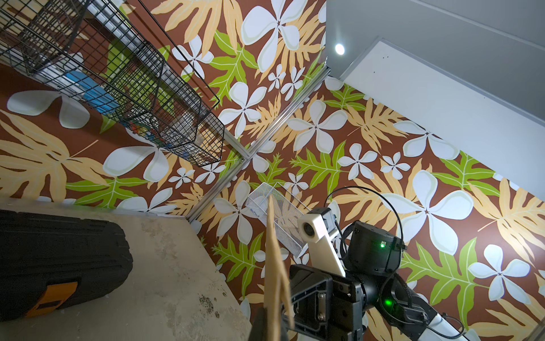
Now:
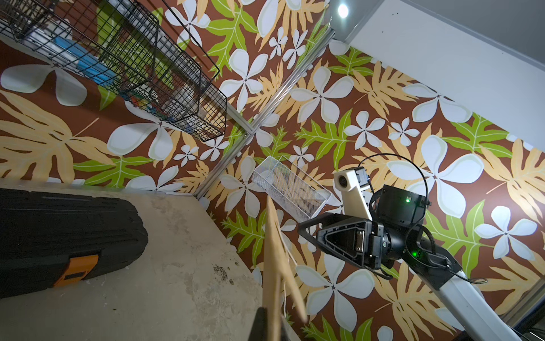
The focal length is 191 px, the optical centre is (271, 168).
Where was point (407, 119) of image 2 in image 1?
[398, 154]
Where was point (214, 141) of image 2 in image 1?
[210, 165]
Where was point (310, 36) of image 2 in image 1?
[307, 73]
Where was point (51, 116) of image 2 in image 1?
[51, 137]
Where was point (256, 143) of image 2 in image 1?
[252, 168]
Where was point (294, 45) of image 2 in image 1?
[291, 80]
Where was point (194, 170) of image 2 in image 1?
[188, 193]
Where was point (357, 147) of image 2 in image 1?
[350, 177]
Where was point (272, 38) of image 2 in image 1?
[271, 74]
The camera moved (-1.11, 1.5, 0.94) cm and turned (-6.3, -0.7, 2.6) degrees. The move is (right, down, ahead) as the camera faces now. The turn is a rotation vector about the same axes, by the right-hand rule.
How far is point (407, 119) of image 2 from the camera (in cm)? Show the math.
In image 1: (398, 154)
Lens distortion: small
Corrected for the turn = (398, 154) rotated by (6.3, 0.7, -2.6) degrees = (402, 126)
Disparity in y = 126 - 119 = 7 px, too small to triangulate
Depth by eye: about 69.6 cm
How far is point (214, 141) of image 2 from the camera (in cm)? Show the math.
In image 1: (210, 165)
Lens distortion: small
Corrected for the turn = (210, 165) rotated by (6.3, 0.7, -2.6) degrees = (212, 147)
Disparity in y = 147 - 141 = 6 px, too small to triangulate
Depth by eye: about 75.9 cm
